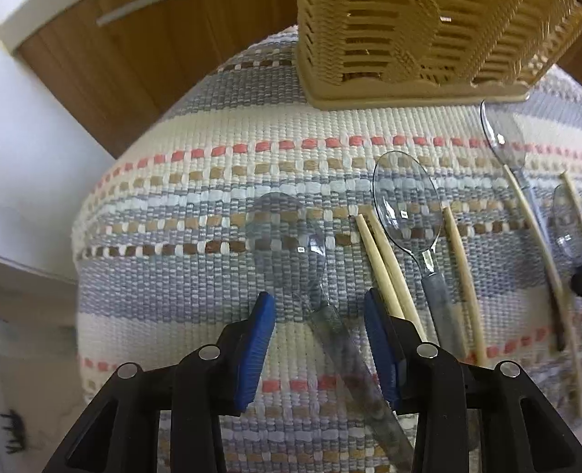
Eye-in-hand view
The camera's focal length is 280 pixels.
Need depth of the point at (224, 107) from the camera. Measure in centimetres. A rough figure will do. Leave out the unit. 16
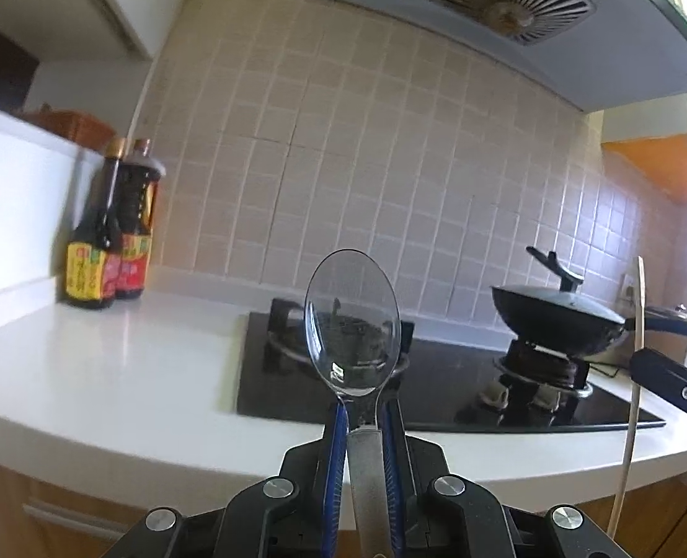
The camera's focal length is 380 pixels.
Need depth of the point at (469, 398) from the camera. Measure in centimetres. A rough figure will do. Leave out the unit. 47
